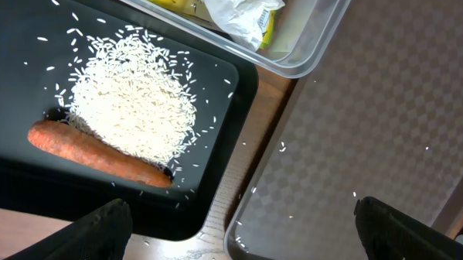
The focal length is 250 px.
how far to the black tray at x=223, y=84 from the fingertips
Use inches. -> 6.7 inches
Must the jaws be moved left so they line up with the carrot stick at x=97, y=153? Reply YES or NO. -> YES
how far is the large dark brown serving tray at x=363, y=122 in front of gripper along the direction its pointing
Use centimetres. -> 19.0 centimetres
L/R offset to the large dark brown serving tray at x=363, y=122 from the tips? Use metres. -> 0.142 metres right
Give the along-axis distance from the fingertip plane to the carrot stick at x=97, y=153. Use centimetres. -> 11.7 centimetres
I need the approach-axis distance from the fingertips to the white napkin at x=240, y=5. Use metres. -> 0.159 metres
